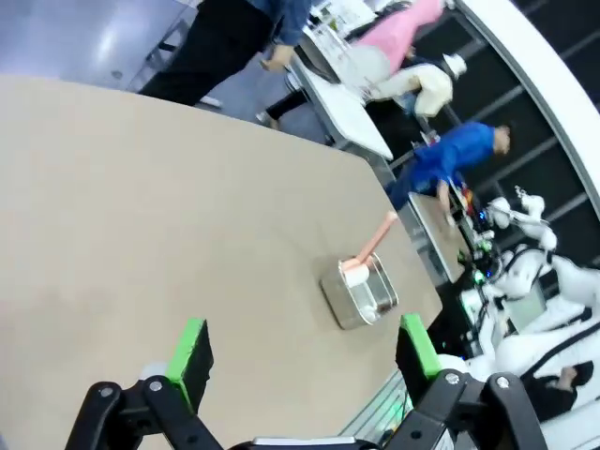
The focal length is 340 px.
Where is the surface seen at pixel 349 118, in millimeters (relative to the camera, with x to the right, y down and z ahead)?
(222, -495, 1449)

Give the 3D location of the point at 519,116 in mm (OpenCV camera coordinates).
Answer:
(3086, -1586, 3887)

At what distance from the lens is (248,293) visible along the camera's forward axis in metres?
0.463

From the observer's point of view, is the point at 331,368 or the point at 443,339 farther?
the point at 443,339

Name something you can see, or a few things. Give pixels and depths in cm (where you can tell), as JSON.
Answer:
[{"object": "pan", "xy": [361, 294]}, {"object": "table", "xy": [142, 206], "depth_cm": 39.5}]

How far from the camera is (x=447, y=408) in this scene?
0.282 feet

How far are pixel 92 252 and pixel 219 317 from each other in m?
0.173

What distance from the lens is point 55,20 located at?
1.338 metres

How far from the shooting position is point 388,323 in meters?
0.726

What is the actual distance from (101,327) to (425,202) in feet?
7.646

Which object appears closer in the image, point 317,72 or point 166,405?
point 166,405

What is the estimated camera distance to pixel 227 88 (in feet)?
8.334

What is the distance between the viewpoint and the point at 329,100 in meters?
1.363

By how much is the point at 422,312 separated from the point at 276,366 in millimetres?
621

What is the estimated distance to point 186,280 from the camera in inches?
15.54

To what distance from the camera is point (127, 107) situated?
45.0cm

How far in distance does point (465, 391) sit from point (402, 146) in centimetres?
530.0

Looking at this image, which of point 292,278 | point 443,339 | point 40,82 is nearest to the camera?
point 40,82
